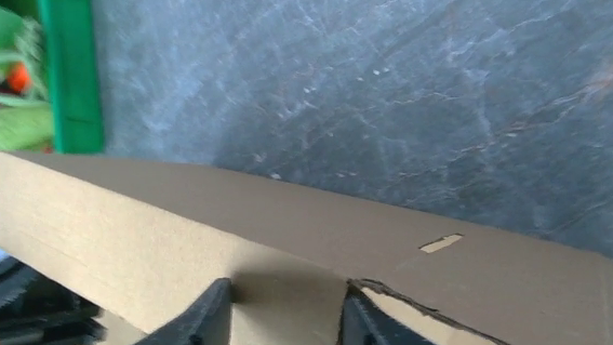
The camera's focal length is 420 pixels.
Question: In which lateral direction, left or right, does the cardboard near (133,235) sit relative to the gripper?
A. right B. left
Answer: B.

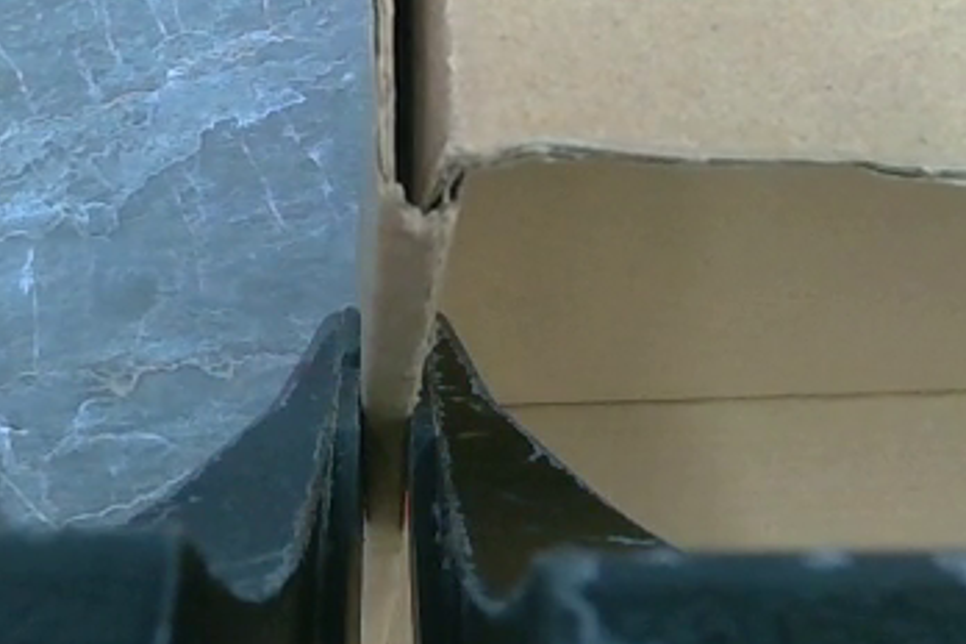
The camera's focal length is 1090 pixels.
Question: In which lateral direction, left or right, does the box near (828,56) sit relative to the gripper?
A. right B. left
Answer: A.

